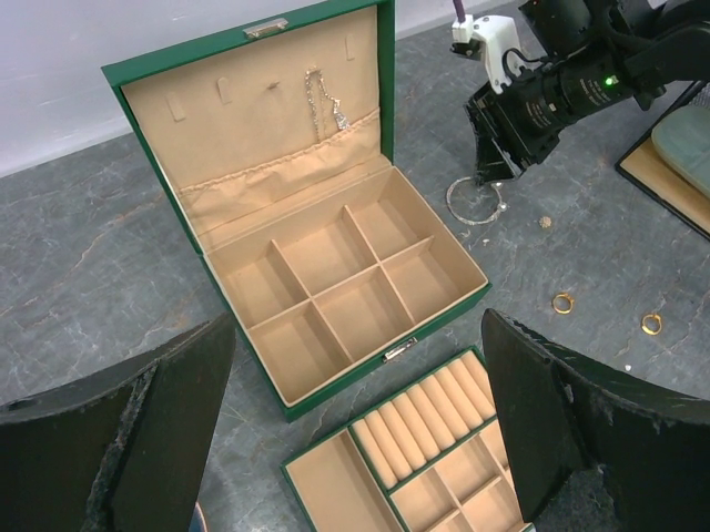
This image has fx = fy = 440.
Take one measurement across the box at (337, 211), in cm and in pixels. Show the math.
Physical span ≈ 28.7 cm
Opposite edges: (243, 27), (407, 347)
Span in the image = √((407 - 243)² + (347 - 27)²) = 360 px
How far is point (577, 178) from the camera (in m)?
0.577
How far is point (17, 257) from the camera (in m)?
0.452
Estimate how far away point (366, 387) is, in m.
0.428
